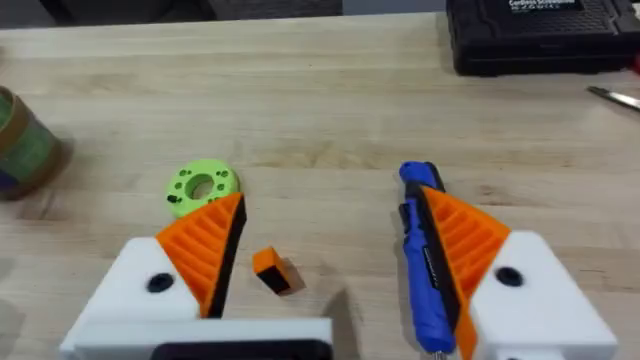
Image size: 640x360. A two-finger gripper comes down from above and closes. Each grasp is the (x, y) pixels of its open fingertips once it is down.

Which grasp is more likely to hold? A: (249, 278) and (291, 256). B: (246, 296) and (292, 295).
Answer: A

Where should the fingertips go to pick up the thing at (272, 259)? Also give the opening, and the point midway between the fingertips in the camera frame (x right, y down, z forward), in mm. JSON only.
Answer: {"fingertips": [[249, 274], [292, 261]], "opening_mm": 44, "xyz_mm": [-53, 92, 362]}

